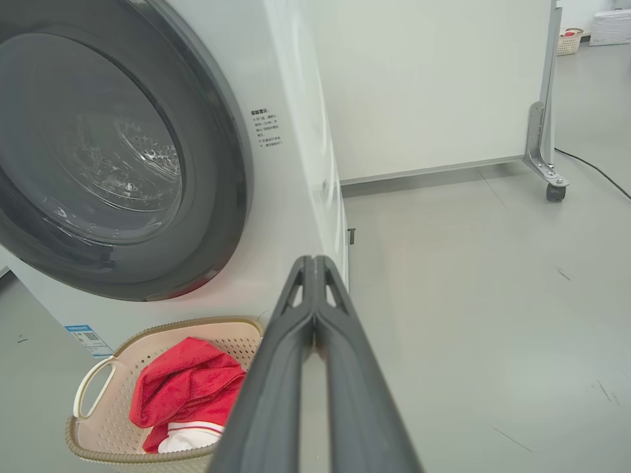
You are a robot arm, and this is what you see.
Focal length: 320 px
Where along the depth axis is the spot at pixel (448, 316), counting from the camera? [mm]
approximately 627 mm
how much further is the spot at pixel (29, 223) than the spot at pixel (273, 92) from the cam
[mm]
approximately 98 mm
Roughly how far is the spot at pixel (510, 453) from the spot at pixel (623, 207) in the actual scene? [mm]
approximately 735 mm
